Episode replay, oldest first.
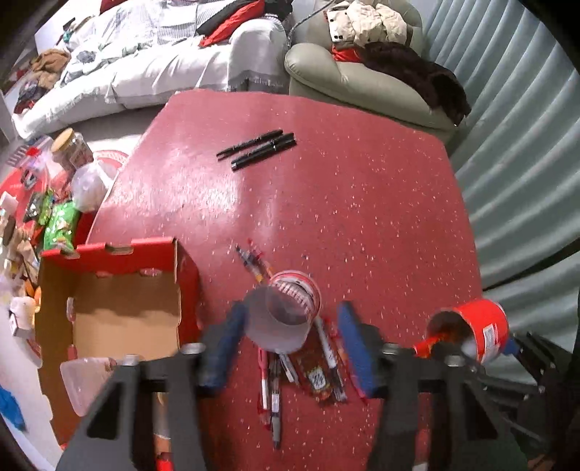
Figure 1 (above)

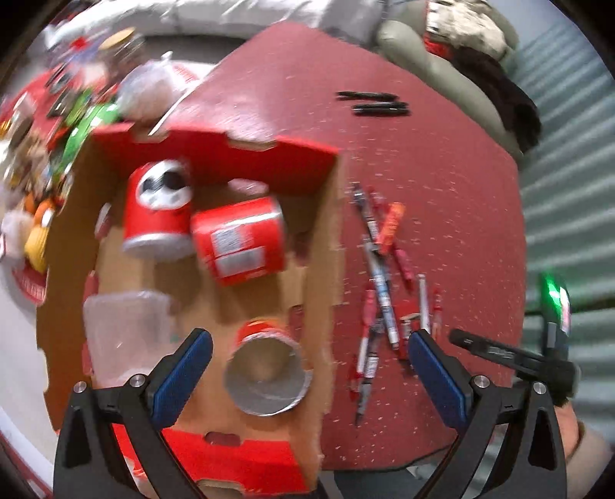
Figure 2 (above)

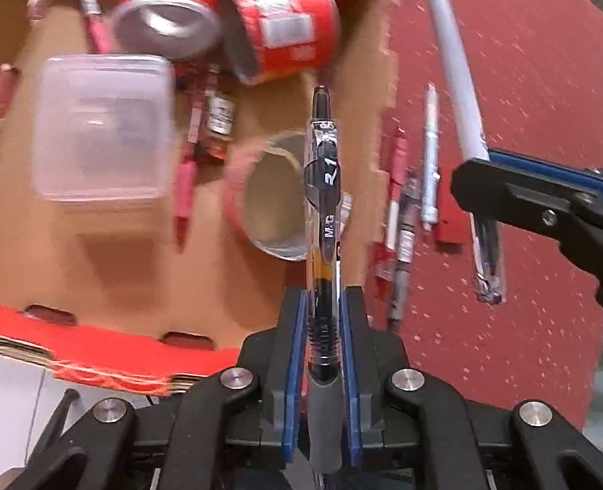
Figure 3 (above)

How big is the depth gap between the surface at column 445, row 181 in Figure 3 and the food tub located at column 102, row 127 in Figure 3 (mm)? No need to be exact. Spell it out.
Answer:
one hundred seventy-two millimetres
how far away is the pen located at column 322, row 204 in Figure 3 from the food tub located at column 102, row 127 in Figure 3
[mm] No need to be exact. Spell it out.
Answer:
one hundred twenty-seven millimetres
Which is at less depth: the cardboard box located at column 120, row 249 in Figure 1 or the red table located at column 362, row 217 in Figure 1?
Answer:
the cardboard box
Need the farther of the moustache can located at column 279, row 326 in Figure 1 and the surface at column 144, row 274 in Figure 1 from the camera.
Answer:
the surface at column 144, row 274 in Figure 1
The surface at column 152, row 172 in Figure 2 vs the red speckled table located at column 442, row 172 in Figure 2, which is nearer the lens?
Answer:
the surface at column 152, row 172 in Figure 2
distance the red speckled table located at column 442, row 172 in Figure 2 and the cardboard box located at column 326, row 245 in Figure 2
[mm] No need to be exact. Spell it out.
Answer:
two hundred ninety-two millimetres
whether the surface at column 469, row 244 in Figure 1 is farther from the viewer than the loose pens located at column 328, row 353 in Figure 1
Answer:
yes
